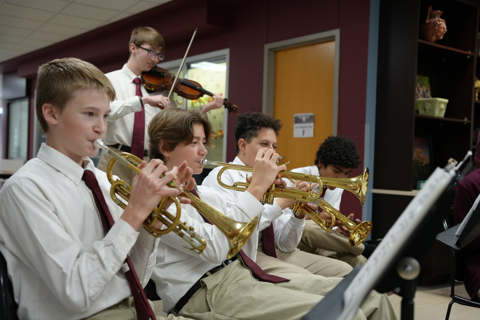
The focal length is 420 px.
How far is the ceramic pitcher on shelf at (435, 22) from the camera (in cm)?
375.2
